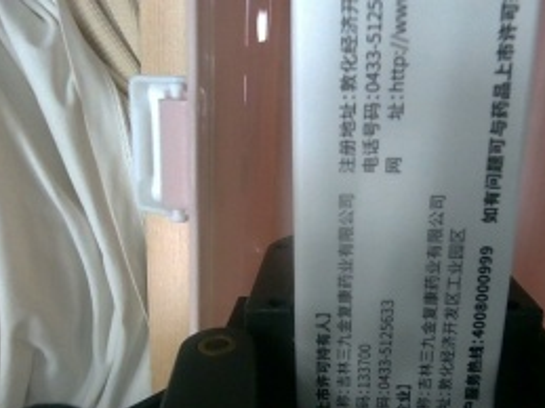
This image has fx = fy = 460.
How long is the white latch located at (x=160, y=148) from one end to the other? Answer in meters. 0.040
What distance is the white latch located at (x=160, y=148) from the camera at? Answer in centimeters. 13.5
